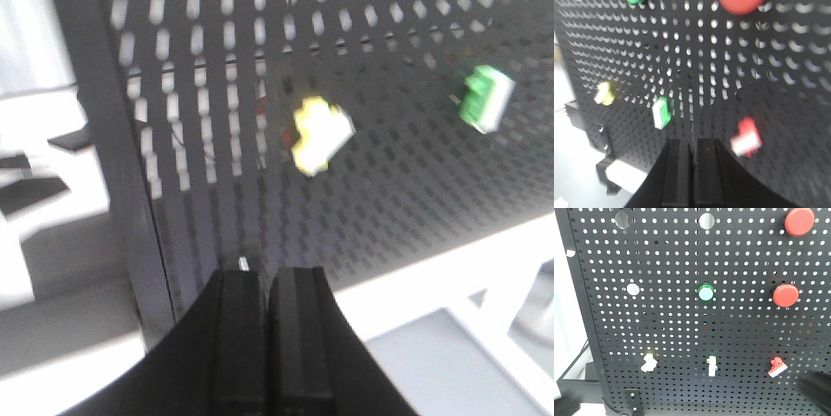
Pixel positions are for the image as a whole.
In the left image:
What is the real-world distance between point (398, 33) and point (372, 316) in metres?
0.234

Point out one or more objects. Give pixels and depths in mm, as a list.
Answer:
- yellow switch [320,130]: 248 mm

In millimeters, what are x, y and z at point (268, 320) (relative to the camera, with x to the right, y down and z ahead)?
(0, 29, 94)

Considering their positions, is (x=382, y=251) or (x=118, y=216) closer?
(x=118, y=216)

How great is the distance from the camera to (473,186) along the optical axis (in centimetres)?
36.3

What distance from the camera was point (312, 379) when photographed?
0.243 feet

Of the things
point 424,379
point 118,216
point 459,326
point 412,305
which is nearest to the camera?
point 118,216

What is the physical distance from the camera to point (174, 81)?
0.697 ft

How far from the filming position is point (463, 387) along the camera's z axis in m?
1.196

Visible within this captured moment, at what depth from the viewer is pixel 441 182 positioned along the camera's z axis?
0.341 metres

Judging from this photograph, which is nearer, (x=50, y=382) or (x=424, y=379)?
(x=50, y=382)

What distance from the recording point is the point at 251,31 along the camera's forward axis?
0.214 m

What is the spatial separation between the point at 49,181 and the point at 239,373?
19.16 inches

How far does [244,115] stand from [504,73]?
0.197 metres

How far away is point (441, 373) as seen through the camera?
4.047 ft

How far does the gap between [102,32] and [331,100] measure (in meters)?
0.130

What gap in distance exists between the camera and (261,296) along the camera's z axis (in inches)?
3.85

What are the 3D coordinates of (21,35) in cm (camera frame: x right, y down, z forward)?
(-46.5, -29.3, 81.0)
